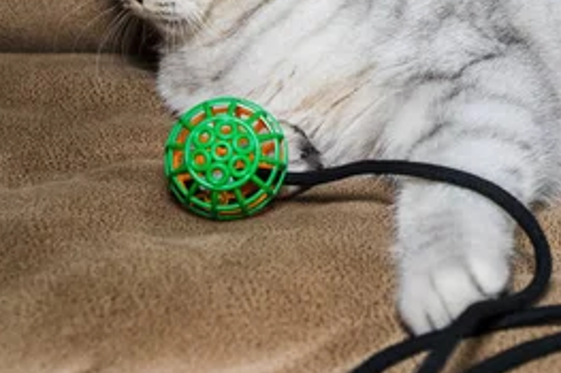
(1) Quick one: depth of the green ball toy? I need it in m.
Solution: Roughly 0.743 metres.
(2) Estimate how far from the lens the surface at column 233, row 75 is. I need it in m.
Solution: 0.872 metres or so.
(3) distance from camera to the surface at column 18, row 99? I need it in m.
Solution: Its depth is about 0.900 metres.
(4) Let me check the distance from the green ball toy at pixel column 225, row 158 to the surface at column 502, row 141. I need it in m.
Solution: Just about 0.139 metres.
(5) If you measured straight from the surface at column 233, row 75 to the surface at column 99, row 90 with a ruler, what would you get? I need it in m.
Solution: I'd say 0.092 metres.
(6) Depth to the surface at column 99, row 90, please. I need it in m.
Solution: Roughly 0.912 metres.
(7) How far off is the surface at column 502, row 141 from whoever took this picture? I need it in m.
Solution: Around 0.797 metres.
